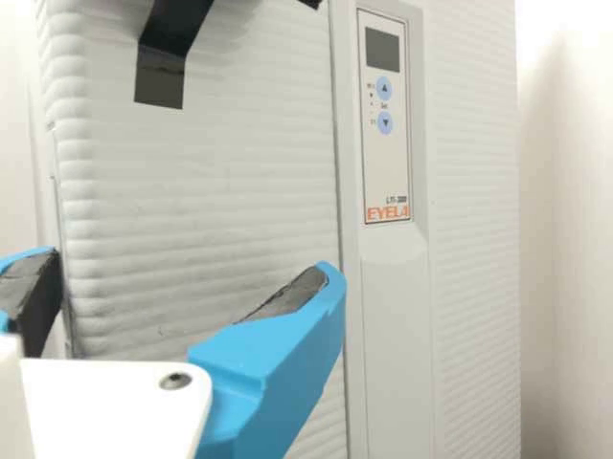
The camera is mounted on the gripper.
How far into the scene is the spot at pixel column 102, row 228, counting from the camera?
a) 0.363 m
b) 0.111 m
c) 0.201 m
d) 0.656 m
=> b
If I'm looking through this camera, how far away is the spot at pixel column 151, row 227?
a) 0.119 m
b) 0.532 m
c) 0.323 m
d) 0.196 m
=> a
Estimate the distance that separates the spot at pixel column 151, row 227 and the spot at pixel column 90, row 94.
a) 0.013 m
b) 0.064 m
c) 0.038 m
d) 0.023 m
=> c
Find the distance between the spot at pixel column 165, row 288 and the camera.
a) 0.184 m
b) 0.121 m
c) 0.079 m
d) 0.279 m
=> b
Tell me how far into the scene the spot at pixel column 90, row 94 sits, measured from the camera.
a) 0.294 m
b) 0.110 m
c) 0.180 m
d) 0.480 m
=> b
